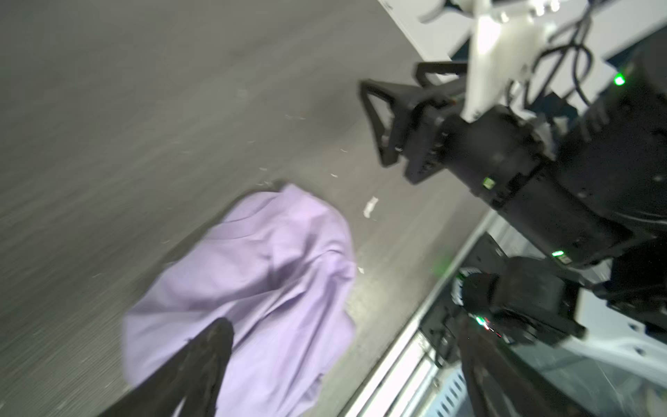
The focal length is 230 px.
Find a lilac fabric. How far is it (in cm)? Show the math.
Location: (260, 275)
Opposite edges: (173, 262), (339, 357)
Size in pixels = sqrt((339 - 173)^2 + (357 - 262)^2) = 191 px
Physical size: about 21.6 cm
Distance from the camera = focal length * physical size / size in pixels = 230 * 21.6 / 191 = 26.0 cm
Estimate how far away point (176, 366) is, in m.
0.07
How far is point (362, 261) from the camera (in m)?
0.34
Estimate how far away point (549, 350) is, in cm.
40.3
